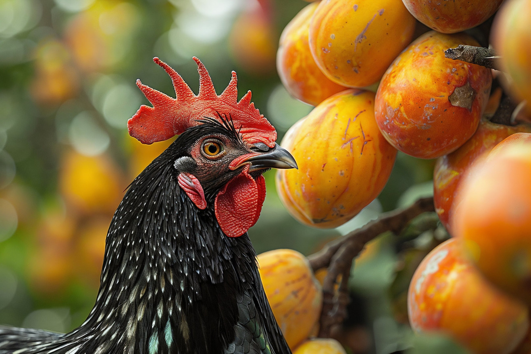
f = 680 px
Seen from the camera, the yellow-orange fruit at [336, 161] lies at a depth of 410 millimetres.
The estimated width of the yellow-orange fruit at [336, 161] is 69 millimetres.
